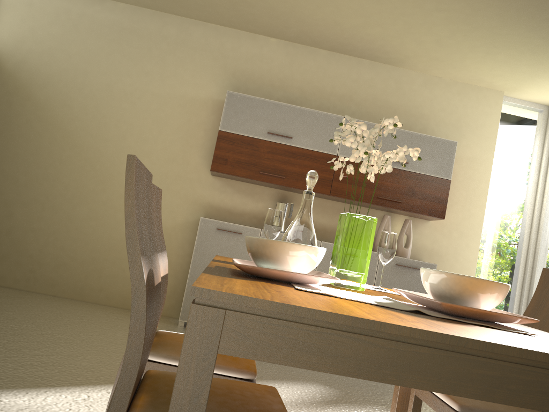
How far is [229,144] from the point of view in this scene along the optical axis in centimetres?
448

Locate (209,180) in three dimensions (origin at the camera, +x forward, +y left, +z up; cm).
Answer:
(479, 65, 26)

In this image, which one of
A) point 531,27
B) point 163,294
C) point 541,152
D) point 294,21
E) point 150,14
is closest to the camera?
point 163,294

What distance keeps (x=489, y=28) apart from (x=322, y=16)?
141 centimetres

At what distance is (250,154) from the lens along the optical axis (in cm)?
450

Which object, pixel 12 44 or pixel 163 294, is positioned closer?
pixel 163 294

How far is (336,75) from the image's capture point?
196 inches

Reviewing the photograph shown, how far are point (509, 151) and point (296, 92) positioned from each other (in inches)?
96.1

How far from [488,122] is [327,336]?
195 inches

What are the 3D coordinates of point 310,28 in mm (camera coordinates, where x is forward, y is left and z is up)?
(4575, -348, 1705)

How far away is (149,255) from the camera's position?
1.18m

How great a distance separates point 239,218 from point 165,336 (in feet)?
10.0

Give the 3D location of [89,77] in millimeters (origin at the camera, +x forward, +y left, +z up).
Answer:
(4740, 1847, 1280)

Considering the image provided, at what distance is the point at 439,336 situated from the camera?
82 centimetres

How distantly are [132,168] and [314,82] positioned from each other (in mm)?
4158

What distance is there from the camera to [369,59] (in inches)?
197

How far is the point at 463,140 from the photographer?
5.06m

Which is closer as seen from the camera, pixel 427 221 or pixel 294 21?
pixel 294 21

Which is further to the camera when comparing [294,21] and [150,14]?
[150,14]

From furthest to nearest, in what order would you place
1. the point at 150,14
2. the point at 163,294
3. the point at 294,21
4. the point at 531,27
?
the point at 150,14 > the point at 294,21 > the point at 531,27 > the point at 163,294

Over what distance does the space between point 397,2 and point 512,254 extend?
298cm

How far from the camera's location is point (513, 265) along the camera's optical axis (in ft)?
16.9

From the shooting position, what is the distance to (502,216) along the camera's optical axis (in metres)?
5.17
